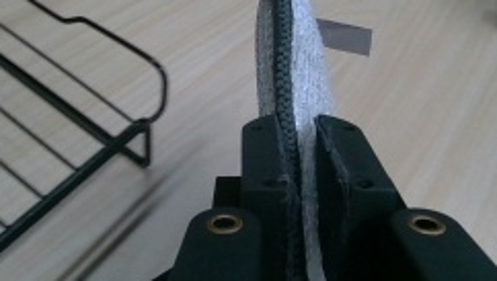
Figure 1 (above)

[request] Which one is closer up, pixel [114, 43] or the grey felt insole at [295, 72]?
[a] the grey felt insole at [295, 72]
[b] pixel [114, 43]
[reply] a
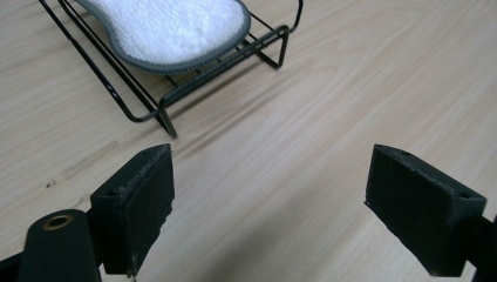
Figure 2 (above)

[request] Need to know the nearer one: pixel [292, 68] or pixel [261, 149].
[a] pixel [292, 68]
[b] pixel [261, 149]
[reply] b
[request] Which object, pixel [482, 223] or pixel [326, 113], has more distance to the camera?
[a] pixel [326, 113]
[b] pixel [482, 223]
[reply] a
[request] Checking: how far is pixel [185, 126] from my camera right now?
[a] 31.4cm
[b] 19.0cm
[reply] b
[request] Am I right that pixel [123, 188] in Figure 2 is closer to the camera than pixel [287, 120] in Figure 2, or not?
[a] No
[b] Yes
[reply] b
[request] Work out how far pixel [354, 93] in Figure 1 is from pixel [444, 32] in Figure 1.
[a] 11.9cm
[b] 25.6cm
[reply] a
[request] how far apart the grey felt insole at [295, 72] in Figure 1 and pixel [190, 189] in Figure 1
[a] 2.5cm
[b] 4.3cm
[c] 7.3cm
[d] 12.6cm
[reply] d
